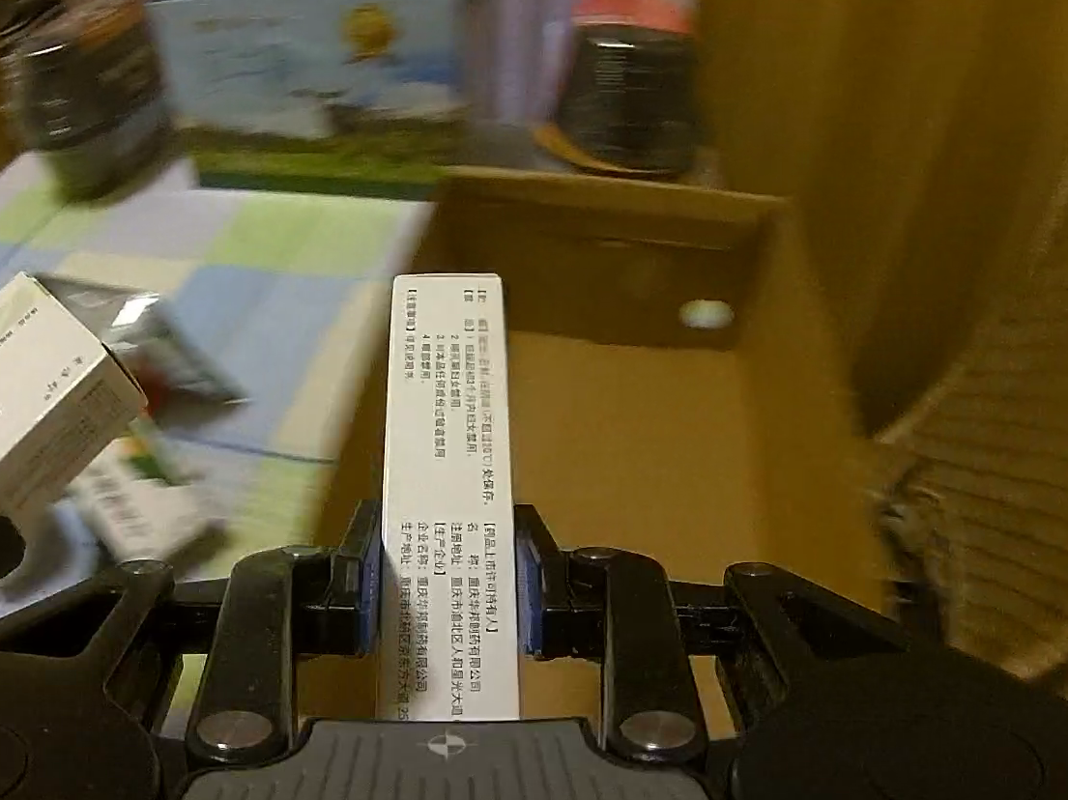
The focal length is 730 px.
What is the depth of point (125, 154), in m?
0.674
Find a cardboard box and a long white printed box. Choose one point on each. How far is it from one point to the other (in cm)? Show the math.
Cardboard box: at (321, 66), depth ≈ 56.6 cm
Long white printed box: at (449, 576), depth ≈ 12.6 cm
Gap across the image ≈ 29.6 cm
Depth gap = 56.6 - 12.6 = 44.0 cm
Straight-line distance = sqrt(gap across the image^2 + depth gap^2) = sqrt(29.6^2 + 44.0^2) = 53.0 cm
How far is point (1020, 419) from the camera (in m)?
0.609
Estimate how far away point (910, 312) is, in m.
0.811
